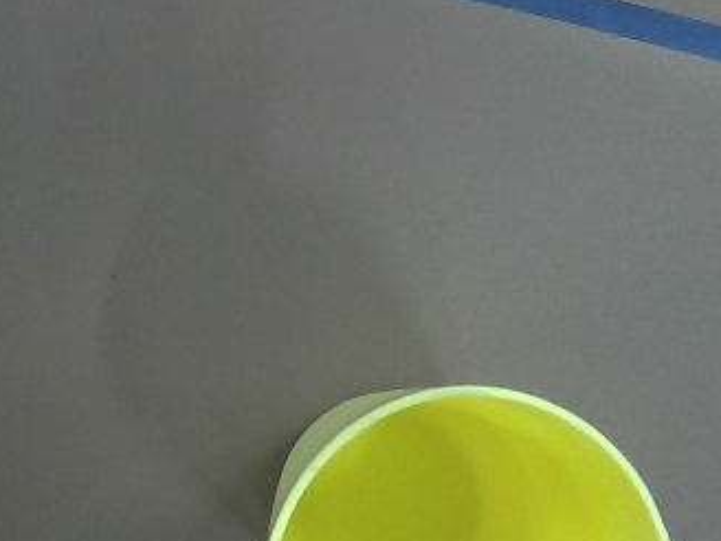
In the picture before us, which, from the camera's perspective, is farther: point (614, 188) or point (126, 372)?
point (614, 188)

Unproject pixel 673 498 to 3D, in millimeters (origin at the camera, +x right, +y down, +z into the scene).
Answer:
(81, 59, 283)

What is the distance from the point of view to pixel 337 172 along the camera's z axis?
26.9cm

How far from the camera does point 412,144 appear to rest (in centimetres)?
27.3

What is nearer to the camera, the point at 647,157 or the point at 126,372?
the point at 126,372

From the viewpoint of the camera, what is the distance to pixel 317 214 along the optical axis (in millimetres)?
268

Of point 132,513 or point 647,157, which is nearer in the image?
point 132,513

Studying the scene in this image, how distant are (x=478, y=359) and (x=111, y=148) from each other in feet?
0.36

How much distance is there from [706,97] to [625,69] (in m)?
0.02

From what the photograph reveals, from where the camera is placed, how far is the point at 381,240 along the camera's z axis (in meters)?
0.27

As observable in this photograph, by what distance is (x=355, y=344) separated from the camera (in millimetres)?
270

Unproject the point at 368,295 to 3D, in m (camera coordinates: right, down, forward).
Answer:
(0.002, 0.006, 0.270)

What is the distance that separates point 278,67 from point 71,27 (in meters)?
0.06

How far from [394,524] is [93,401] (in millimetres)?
82

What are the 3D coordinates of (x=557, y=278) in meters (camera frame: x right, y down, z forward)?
(0.052, 0.002, 0.279)

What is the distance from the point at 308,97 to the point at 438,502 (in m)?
0.11

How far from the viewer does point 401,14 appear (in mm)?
272

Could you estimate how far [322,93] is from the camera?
0.27m

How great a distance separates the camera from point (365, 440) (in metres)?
0.26

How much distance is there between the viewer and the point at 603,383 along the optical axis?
0.919 feet

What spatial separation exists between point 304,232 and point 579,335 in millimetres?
78
